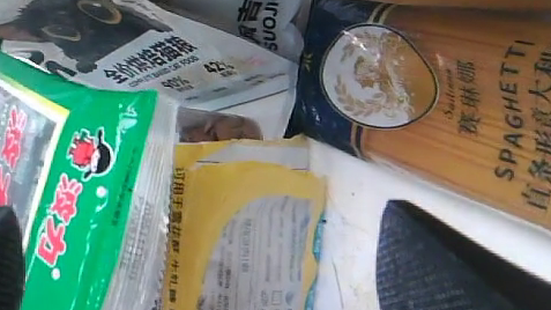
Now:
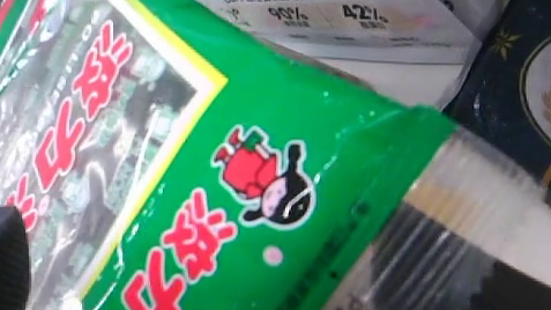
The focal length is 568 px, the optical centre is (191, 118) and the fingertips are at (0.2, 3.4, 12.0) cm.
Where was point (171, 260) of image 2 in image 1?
[56, 218]
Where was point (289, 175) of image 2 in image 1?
[99, 146]
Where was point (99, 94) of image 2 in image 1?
[15, 152]
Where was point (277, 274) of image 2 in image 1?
[105, 201]
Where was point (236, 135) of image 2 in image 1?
[75, 137]
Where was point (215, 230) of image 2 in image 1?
[73, 190]
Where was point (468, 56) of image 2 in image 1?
[295, 76]
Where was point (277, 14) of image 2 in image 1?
[169, 85]
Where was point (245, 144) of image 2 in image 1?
[80, 139]
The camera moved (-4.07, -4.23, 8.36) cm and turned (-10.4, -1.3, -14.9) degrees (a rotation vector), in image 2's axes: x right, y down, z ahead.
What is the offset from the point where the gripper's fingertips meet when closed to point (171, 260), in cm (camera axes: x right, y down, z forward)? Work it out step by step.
In image 1: (56, 218)
Lens distortion: small
Corrected for the turn = (56, 218) rotated by (10.4, 1.3, 14.9) degrees = (63, 79)
Shift in y = 79 - 260 = -181 px
Pixels from centre = 79 - 118 = -39 px
Depth = (focal length · move down - pixels from centre · move ahead) / shift = (568 · (-4.23) - (-39) · 8.36) / (-181) = (-2402.64 - (-326.04)) / (-181) = -2076.6 / (-181) = 11.5 cm
Right of the camera = (x - centre x) · depth / focal length = (171 - 191) · 11.5 / 568 = -0.4 cm
Down from the camera = (y - centre y) · depth / focal length = (260 - 118) · 11.5 / 568 = 2.9 cm
From the fingertips = (right, down, depth) - fingertips = (-0.4, 2.9, 11.5) - (0.2, 3.4, 12.0) = (-0.6, -0.5, -0.5) cm
Would the fingertips close on that exact spot? yes
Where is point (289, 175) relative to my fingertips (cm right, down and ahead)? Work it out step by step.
In image 1: (99, 146)
Lens distortion: small
Corrected for the turn = (99, 146) rotated by (10.4, 1.3, 14.9) degrees = (120, 20)
Shift in x = 120 - 289 = -169 px
Pixels from centre = 120 - 191 = -71 px
Depth = (focal length · move right - pixels from centre · move ahead) / shift = (568 · (-4.07) - (-71) · 8.36) / (-169) = (-2311.76 - (-593.56)) / (-169) = -1718.2 / (-169) = 10.2 cm
Right of the camera = (x - centre x) · depth / focal length = (289 - 191) · 10.2 / 568 = 1.8 cm
Down from the camera = (y - centre y) · depth / focal length = (175 - 118) · 10.2 / 568 = 1.0 cm
From the fingertips = (right, down, depth) - fingertips = (1.8, 1.0, 10.2) - (0.2, 3.4, 12.0) = (1.6, -2.4, -1.8) cm
Would the fingertips close on that exact spot? no
